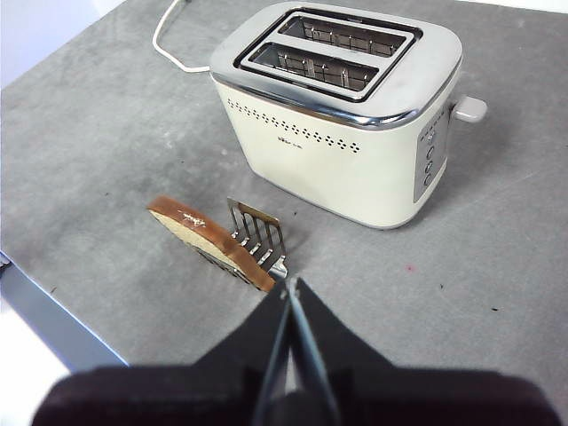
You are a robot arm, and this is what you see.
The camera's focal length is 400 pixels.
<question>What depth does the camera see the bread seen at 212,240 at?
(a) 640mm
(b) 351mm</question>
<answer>(b) 351mm</answer>
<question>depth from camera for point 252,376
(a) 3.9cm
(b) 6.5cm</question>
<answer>(b) 6.5cm</answer>
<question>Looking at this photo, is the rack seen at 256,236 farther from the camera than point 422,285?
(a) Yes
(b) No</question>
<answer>(a) Yes</answer>
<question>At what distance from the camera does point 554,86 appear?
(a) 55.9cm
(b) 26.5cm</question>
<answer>(a) 55.9cm</answer>
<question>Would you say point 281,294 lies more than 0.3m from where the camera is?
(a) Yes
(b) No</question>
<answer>(b) No</answer>
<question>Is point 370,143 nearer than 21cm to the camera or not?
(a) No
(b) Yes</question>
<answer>(a) No</answer>
